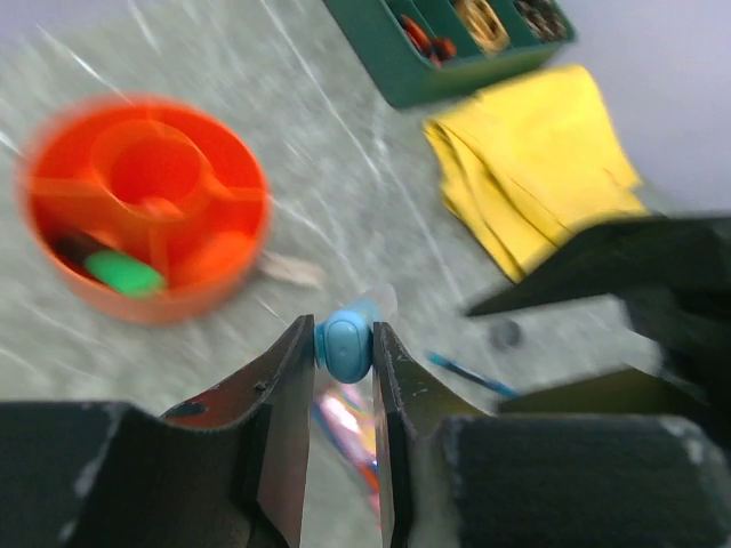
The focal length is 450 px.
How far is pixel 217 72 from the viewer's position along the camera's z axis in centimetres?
45.8

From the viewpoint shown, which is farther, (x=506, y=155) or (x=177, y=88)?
(x=506, y=155)

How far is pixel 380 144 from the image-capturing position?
1.676 ft

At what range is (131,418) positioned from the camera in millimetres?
34

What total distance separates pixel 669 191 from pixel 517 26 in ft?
1.25

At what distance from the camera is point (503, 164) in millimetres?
522

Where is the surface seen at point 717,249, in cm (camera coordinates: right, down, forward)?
(10.5, -0.8, 13.1)

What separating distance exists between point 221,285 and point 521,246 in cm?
34.5

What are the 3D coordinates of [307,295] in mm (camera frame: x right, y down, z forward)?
(-51, 17, 411)

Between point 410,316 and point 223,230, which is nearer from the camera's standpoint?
point 223,230

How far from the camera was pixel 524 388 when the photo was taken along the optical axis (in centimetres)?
46.8

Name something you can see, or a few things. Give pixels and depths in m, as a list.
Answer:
- green tray (480,71): 0.533 m

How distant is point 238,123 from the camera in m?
0.45

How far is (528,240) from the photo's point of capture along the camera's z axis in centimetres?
51.8

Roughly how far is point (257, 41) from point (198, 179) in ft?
0.91

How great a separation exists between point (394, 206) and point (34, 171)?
1.049 feet

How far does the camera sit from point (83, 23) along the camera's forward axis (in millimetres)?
419
